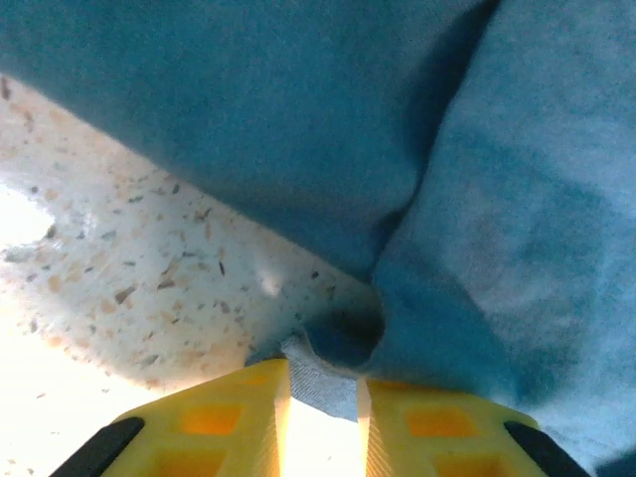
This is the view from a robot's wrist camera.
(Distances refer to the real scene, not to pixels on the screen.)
1. What's the distance between pixel (109, 72) and pixel (456, 369)? Reply in plain English.
Pixel (109, 72) and pixel (456, 369) sit about 8.4 centimetres from each other.
2. What distance is there between pixel (25, 234) and pixel (277, 298)? Reply in plain English.
The real-world distance between pixel (25, 234) and pixel (277, 298) is approximately 5.1 centimetres.
3. From the viewpoint of this shot, is pixel (111, 44) under 10 centimetres away? True or false?
true
